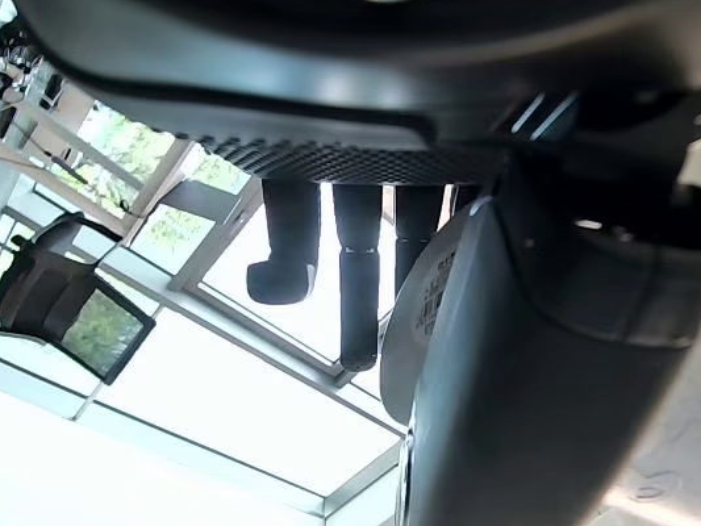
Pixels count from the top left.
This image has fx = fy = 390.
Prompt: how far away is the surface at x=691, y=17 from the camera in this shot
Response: 36 mm

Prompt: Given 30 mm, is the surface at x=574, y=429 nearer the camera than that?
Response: no

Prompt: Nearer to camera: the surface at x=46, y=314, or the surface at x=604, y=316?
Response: the surface at x=604, y=316

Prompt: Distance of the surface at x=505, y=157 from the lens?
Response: 56 mm

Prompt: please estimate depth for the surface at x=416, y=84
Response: 46 mm

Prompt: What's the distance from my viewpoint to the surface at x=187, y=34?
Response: 46 mm

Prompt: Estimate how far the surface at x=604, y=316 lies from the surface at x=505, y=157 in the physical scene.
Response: 27 mm

